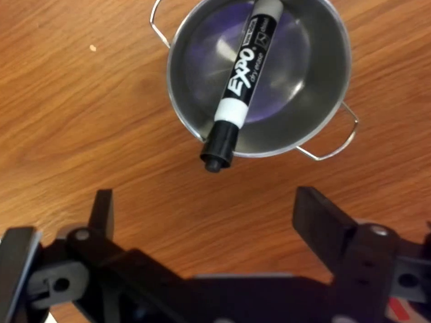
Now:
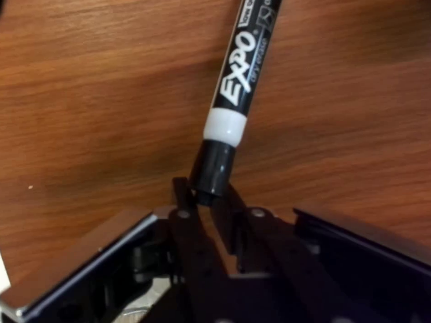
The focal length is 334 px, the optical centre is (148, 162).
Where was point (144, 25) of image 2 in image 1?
[84, 175]
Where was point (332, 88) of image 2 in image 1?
[202, 185]
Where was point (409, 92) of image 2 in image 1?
[251, 177]
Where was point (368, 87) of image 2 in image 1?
[224, 180]
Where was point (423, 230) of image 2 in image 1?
[300, 257]
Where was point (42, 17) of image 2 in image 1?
[32, 182]
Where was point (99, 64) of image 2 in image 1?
[68, 200]
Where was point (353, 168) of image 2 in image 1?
[236, 227]
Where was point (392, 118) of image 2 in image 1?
[247, 194]
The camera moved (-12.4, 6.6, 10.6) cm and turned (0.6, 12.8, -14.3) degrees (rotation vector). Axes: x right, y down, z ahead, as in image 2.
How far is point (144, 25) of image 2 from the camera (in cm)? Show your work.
Match in image 1: (84, 175)
Lens distortion: small
With the camera's turn undone = (84, 175) rotated by (-0.6, -12.8, 14.3) degrees = (1, 152)
Parallax in x = 1 − 144 = -143 px
Pixels from centre = 1 − 148 = -147 px
Depth = (focal length × move right − pixels from centre × move ahead) ÷ parallax = (334 × (-12.4) − (-147) × 10.6) ÷ (-143) = (-4141.6 − (-1558.2)) ÷ (-143) = -2583.4 ÷ (-143) = 18.1 cm
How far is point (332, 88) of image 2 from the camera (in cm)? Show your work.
Match in image 1: (202, 185)
Lens distortion: small
With the camera's turn undone = (202, 185) rotated by (-0.6, -12.8, 14.3) degrees = (120, 192)
Parallax in x = 120 − 332 = -212 px
Pixels from centre = 120 − 148 = -28 px
Depth = (focal length × move right − pixels from centre × move ahead) ÷ parallax = (334 × (-12.4) − (-28) × 10.6) ÷ (-212) = (-4141.6 − (-296.8)) ÷ (-212) = -3844.8 ÷ (-212) = 18.1 cm
